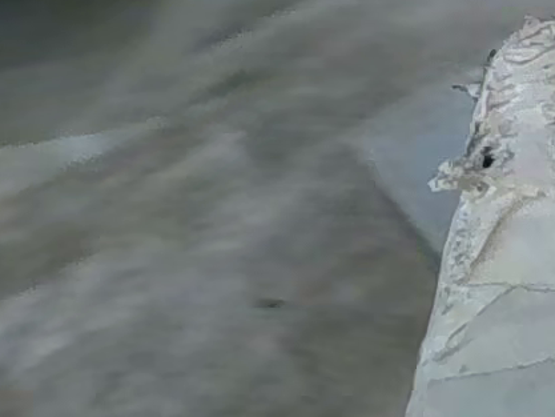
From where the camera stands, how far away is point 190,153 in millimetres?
1046

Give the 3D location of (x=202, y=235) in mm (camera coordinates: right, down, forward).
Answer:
(-73, 26, 967)

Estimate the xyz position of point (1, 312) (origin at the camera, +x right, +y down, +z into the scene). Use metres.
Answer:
(-0.265, 0.099, 0.974)

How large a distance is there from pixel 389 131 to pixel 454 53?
0.148m

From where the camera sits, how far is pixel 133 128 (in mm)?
1100

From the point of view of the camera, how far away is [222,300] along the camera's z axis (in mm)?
909

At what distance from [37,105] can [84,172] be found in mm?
151

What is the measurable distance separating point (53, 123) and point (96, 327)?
317mm

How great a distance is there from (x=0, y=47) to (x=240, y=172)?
1.477 feet

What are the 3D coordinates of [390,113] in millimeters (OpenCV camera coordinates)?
(130, -110, 1003)

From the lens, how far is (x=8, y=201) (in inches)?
42.23

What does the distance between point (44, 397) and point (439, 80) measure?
0.527 metres

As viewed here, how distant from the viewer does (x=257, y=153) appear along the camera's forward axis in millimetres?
1019

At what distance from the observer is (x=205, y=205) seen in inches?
39.10

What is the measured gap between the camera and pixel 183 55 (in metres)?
1.164

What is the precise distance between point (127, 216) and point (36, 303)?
12.2 centimetres

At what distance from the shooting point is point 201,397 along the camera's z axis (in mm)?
848

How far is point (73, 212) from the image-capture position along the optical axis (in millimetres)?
1035
